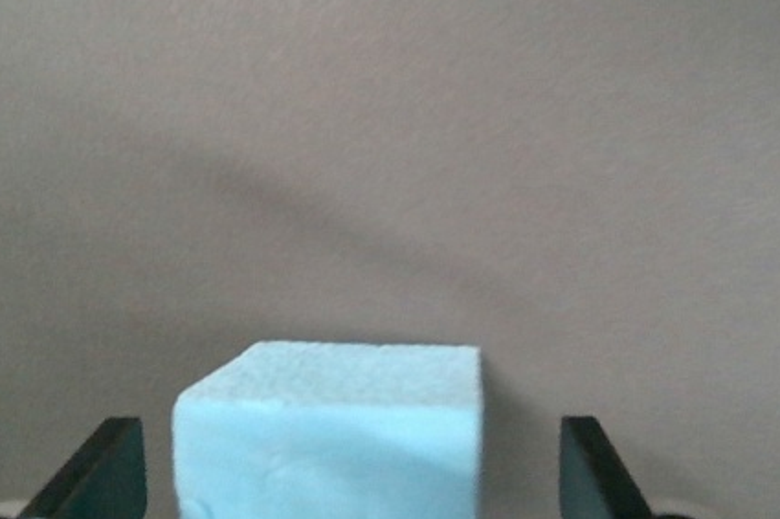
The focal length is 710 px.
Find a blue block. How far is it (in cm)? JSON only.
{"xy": [329, 459], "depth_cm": 13.1}
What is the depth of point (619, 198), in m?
0.176
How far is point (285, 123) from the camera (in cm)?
18.3
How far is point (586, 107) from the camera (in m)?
0.176
